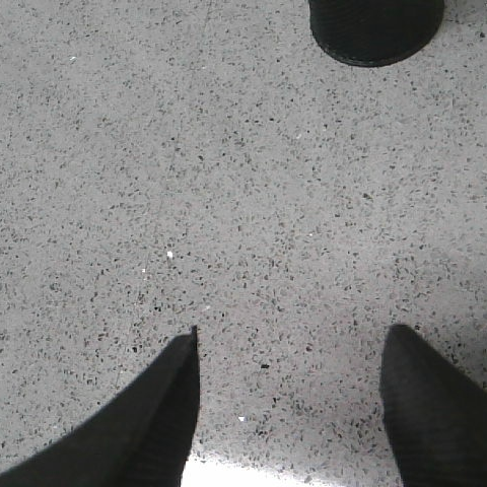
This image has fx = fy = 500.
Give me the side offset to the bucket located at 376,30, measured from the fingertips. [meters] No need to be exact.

0.05 meters right.

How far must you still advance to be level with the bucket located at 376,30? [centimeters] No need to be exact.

Around 20 centimeters forward.

